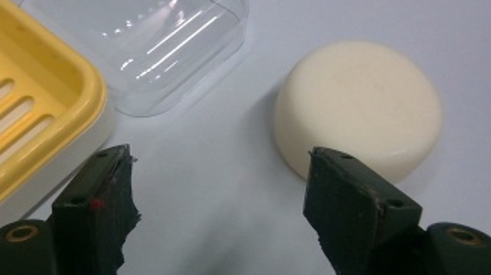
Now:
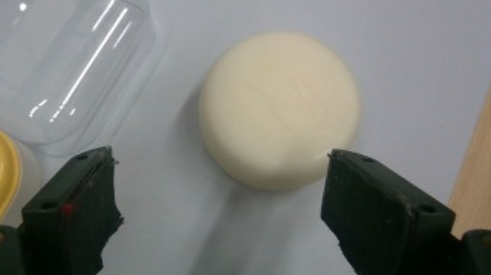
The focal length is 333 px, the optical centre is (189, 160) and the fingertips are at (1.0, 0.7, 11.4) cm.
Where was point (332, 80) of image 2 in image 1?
[418, 88]
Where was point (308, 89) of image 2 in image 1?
[393, 91]
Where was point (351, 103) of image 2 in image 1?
[433, 109]
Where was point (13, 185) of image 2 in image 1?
[83, 124]
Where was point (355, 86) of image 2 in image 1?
[438, 96]
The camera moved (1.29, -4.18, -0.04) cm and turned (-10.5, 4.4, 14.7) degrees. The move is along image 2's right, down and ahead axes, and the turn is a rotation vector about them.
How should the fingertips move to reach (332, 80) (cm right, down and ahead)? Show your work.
Match in image 1: (418, 88)
Lens distortion: small
With the camera's turn undone = (418, 88) rotated by (10.5, -4.4, -14.7) degrees = (364, -29)
Shift in y = -29 - 80 = -109 px
Pixels from centre = -29 - 160 = -189 px
Depth = (focal length * move down - pixels from centre * move ahead) / shift = (333 * (-4.18) - (-189) * (-0.04)) / (-109) = (-1391.94 - 7.56) / (-109) = -1399.5 / (-109) = 12.8 cm
Right of the camera = (x - centre x) * depth / focal length = (332 - 189) * 12.8 / 333 = 5.5 cm
Down from the camera = (y - centre y) * depth / focal length = (80 - 160) * 12.8 / 333 = -3.1 cm
Offset = (right, down, depth) - fingertips = (5.5, -3.1, 12.8) - (1.0, 0.7, 11.4) = (4.5, -3.8, 1.4) cm
Between the fingers? no
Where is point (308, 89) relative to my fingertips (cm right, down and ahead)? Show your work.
Match in image 1: (393, 91)
Lens distortion: small
With the camera's turn undone = (393, 91) rotated by (10.5, -4.4, -14.7) degrees = (340, -20)
Shift in y = -20 - 89 = -109 px
Pixels from centre = -20 - 160 = -180 px
Depth = (focal length * move down - pixels from centre * move ahead) / shift = (333 * (-4.18) - (-180) * (-0.04)) / (-109) = (-1391.94 - 7.2) / (-109) = -1399.14 / (-109) = 12.8 cm
Right of the camera = (x - centre x) * depth / focal length = (308 - 189) * 12.8 / 333 = 4.6 cm
Down from the camera = (y - centre y) * depth / focal length = (89 - 160) * 12.8 / 333 = -2.7 cm
Offset = (right, down, depth) - fingertips = (4.6, -2.7, 12.8) - (1.0, 0.7, 11.4) = (3.6, -3.4, 1.4) cm
Between the fingers? no
